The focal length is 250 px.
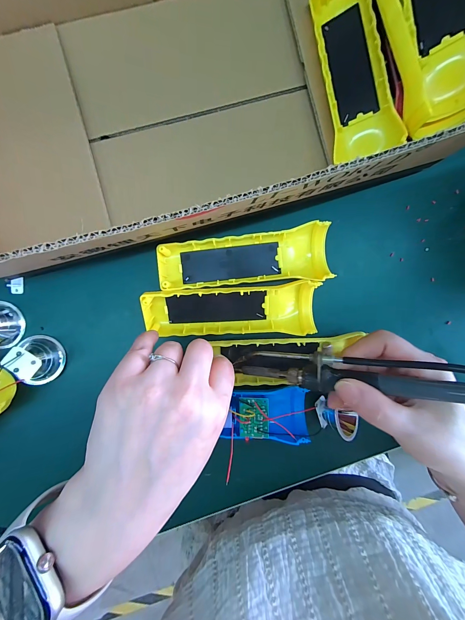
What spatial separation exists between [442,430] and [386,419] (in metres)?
0.040

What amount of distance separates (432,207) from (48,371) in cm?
39.4

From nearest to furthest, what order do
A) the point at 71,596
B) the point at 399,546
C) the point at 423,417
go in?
the point at 71,596
the point at 423,417
the point at 399,546

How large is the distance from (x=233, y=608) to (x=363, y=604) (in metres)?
0.089

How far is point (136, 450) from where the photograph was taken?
13.9 centimetres

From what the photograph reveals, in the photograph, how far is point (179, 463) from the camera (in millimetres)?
144

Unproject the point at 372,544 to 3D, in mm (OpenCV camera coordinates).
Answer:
(108, 180, 196)

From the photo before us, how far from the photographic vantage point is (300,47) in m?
0.224

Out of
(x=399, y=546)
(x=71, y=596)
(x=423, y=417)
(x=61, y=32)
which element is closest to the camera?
(x=71, y=596)

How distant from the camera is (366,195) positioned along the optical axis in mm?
246

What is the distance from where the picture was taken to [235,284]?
0.745 feet

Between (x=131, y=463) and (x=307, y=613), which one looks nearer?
(x=131, y=463)

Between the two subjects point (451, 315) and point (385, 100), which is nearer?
point (385, 100)

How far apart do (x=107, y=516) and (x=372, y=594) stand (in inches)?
7.45

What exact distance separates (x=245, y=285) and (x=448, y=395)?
16.3cm

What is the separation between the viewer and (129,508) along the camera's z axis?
0.440 feet

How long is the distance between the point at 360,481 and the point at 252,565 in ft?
0.680

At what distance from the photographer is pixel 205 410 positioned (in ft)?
0.497

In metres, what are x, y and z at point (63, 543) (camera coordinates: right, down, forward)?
(-0.086, 0.119, 0.129)

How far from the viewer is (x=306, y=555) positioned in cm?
20.3

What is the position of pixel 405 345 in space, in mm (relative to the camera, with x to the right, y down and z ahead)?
(122, 25, 180)

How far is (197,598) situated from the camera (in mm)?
204
